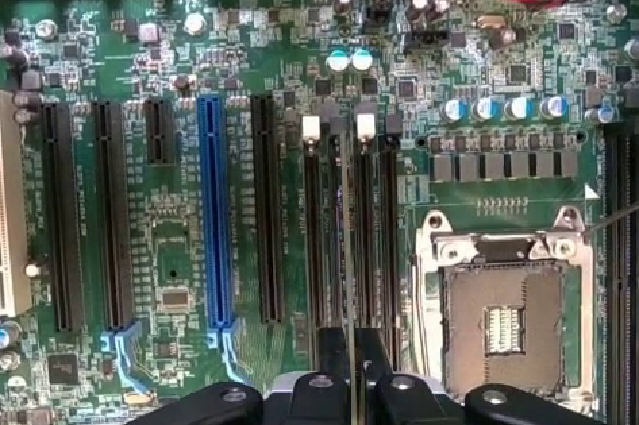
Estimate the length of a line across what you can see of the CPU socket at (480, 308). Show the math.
Physical span: about 7.5 cm
Edge pixels: (418, 308), (593, 308)
Apparent span = 593 - 418 = 175 px
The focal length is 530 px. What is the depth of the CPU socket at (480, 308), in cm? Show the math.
Distance from the camera = focal length * physical span / apparent span = 530 * 7.5 / 175 = 22.7 cm
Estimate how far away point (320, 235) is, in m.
0.215
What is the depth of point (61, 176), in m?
0.206
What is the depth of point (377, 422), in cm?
10.9
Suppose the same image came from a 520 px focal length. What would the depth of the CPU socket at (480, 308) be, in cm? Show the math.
Distance from the camera = focal length * physical span / apparent span = 520 * 7.5 / 175 = 22.3 cm
